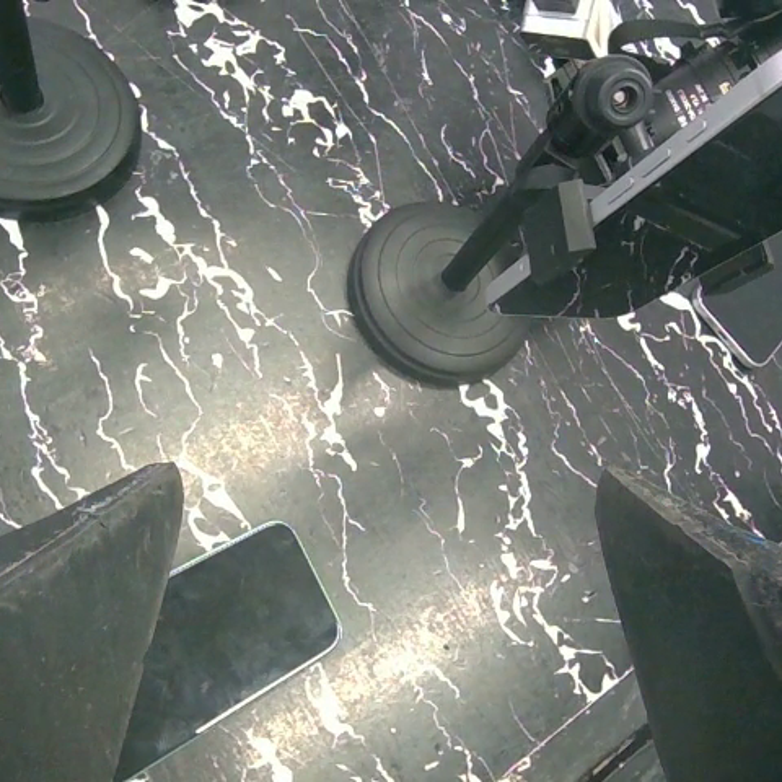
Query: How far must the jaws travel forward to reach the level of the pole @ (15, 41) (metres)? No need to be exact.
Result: 0.23 m
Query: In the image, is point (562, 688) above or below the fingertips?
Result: Below
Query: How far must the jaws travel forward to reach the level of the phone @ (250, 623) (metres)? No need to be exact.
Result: 0.05 m
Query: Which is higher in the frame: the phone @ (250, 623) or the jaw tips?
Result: The jaw tips
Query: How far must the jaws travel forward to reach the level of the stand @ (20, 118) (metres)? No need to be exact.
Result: 0.25 m
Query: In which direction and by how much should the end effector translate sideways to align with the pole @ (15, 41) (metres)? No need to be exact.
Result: Left by 0.17 m
